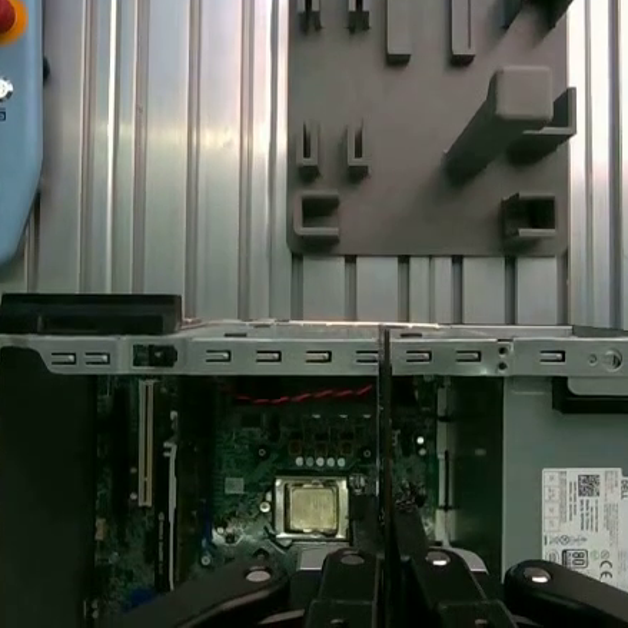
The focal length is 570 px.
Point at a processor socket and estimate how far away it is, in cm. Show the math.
Location: (312, 505)
Edge pixels: (311, 477), (311, 538)
Size in the image = 538 - 477 = 61 px
Real size ≈ 4.4 cm
Distance = focal length × real size / size in the image = 570 × 4.4 / 61 = 41.1 cm
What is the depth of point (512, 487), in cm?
26.3
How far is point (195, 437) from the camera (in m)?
0.359
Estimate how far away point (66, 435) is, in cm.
34.6
